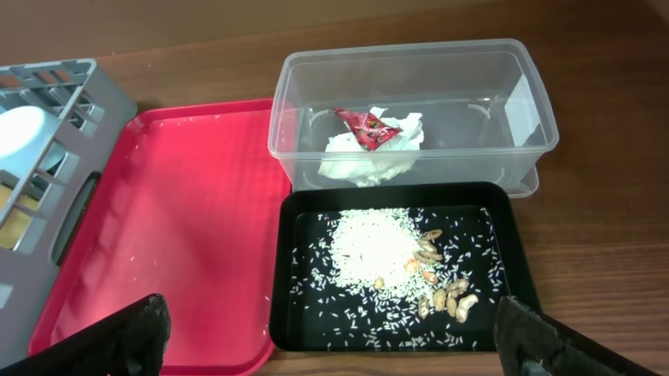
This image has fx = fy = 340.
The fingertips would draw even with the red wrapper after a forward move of 373 mm.
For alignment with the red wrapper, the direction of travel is right.
